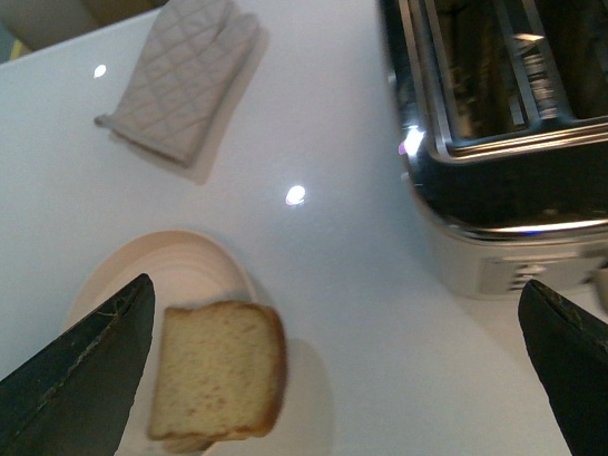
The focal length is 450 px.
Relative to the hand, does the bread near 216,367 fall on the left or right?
Left
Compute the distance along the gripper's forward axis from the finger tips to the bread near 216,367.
6.6 in
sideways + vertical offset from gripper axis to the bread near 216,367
3.0 in to the left and 9.3 in down
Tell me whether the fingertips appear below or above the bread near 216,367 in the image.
Above
